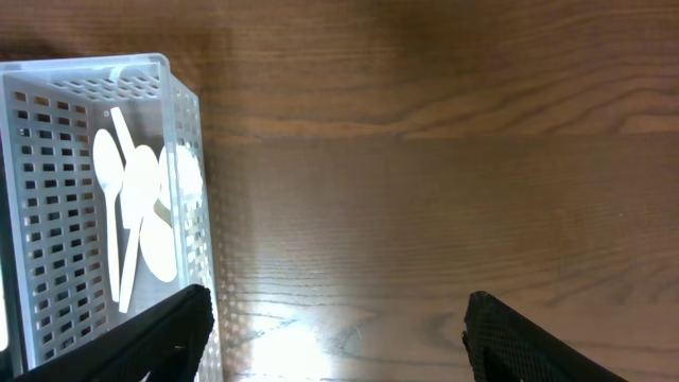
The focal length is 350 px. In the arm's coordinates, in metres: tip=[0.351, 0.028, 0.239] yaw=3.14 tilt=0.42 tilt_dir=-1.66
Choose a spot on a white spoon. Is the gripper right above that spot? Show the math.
White spoon: pixel (142, 178)
Where the gripper would land: (328, 220)
Gap right in the image ≈ -0.175 m
Gap up in the image ≈ 0.042 m
Image right, in the arm's axes = (cos(yaw), sin(yaw)) = (cos(3.14), sin(3.14)) = (-1.000, 0.002)
Image up, in the arm's axes = (-sin(yaw), cos(yaw)) = (-0.002, -1.000)
Move = gap right × image right + gap up × image up = -0.175 × (-1.000, 0.002) + 0.042 × (-0.002, -1.000) = (0.175, -0.042) m
Goal = tip + move = (0.351, 0.028) + (0.175, -0.042) = (0.526, -0.014) m
Length of the move = √(0.175² + (-0.042)²) = 0.180 m
Lined up (within 0.02 m)? 0.180 ≥ 0.02, so no
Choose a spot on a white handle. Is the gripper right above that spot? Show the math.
White handle: pixel (111, 231)
Where the gripper would land: (328, 220)
Gap right in the image ≈ -0.210 m
Gap up in the image ≈ -0.010 m
Image right, in the arm's axes = (cos(yaw), sin(yaw)) = (cos(3.14), sin(3.14)) = (-1.000, 0.002)
Image up, in the arm's axes = (-sin(yaw), cos(yaw)) = (-0.002, -1.000)
Move = gap right × image right + gap up × image up = -0.210 × (-1.000, 0.002) + (-0.010) × (-0.002, -1.000) = (0.210, 0.010) m
Goal = tip + move = (0.351, 0.028) + (0.210, 0.010) = (0.561, 0.038) m
Length of the move = √(0.210² + 0.010²) = 0.210 m
Lined up (within 0.02 m)? 0.210 ≥ 0.02, so no
